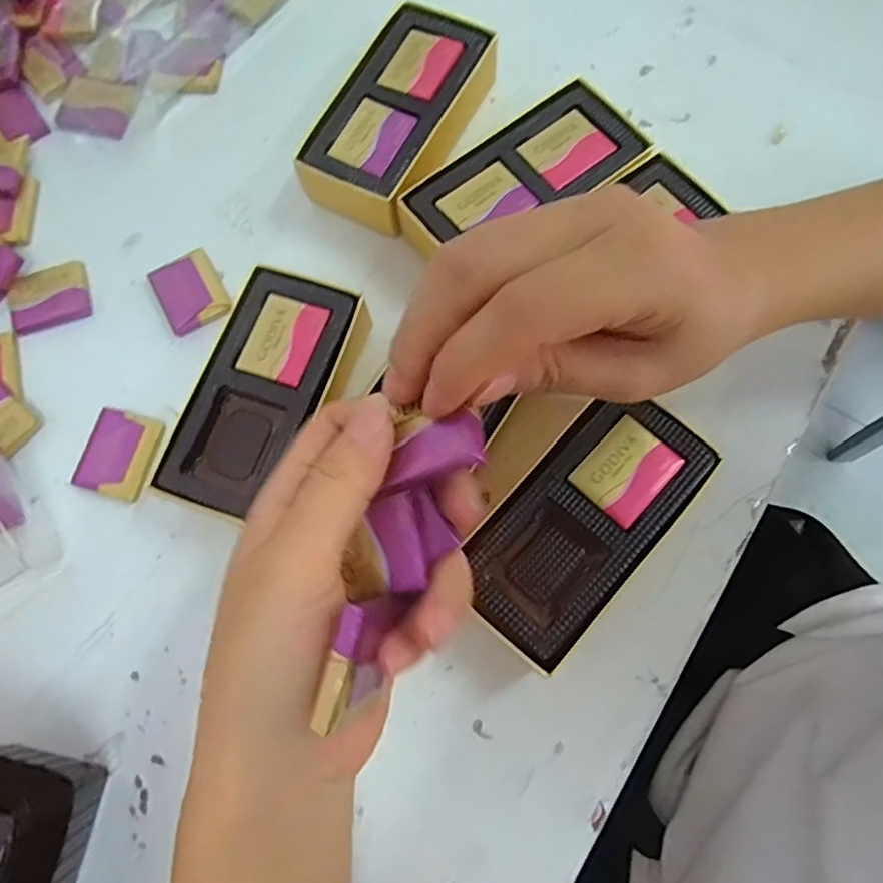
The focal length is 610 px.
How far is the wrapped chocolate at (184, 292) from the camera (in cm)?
31.2
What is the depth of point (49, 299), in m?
0.312
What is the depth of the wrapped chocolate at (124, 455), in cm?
28.9
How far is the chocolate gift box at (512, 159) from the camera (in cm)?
30.6
